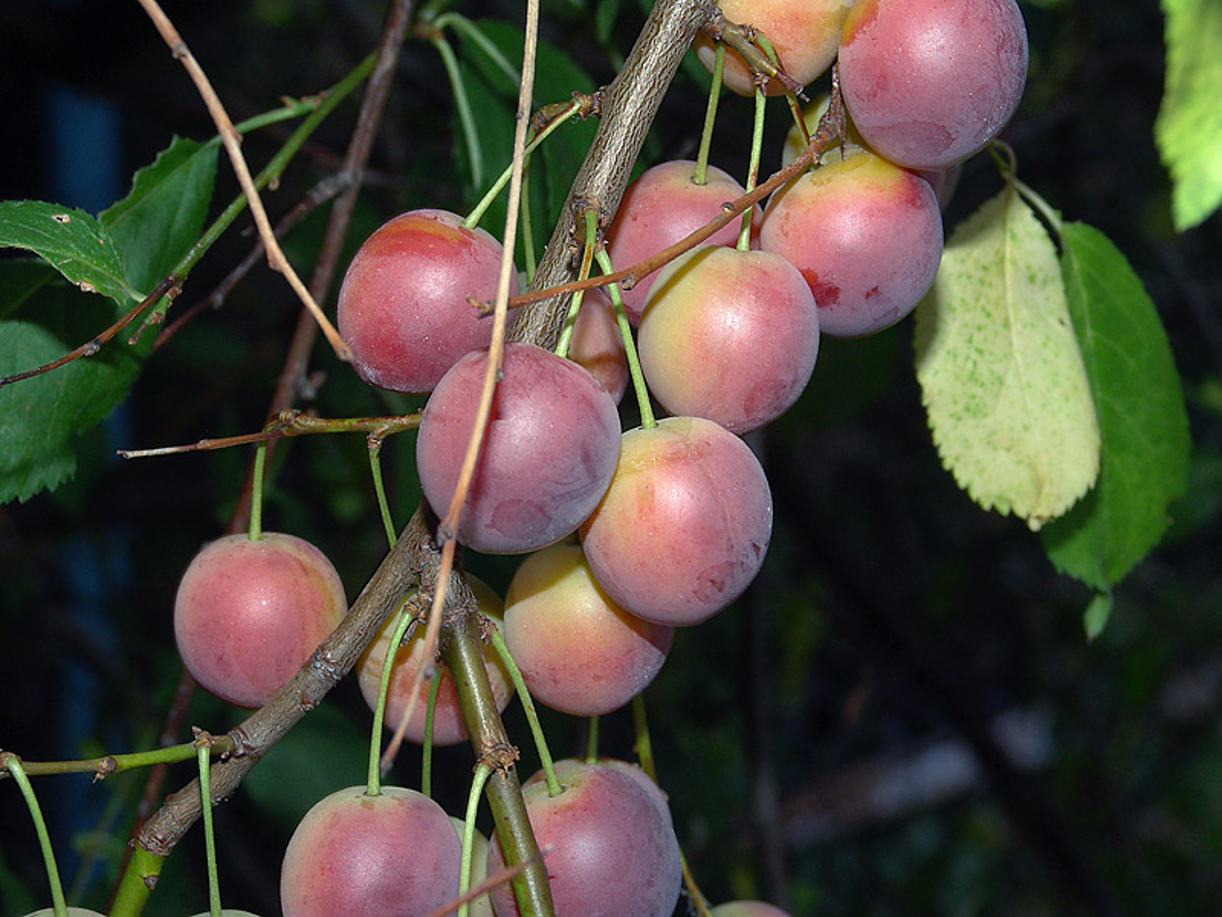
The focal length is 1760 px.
distance camera to the red blushed plum at (680, 521):
0.217m
straight-line distance the ripening plum at (520, 450) to point (390, 252):
0.037m
the ripening plum at (520, 450) z-depth:
0.207m
